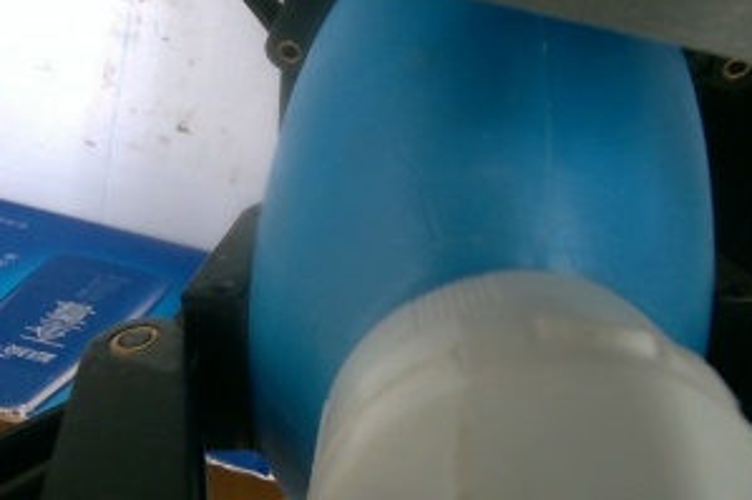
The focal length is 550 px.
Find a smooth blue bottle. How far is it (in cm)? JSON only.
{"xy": [491, 152], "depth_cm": 7.3}
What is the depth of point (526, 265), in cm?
7.2
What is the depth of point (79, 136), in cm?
33.0
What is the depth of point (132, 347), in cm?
7.9
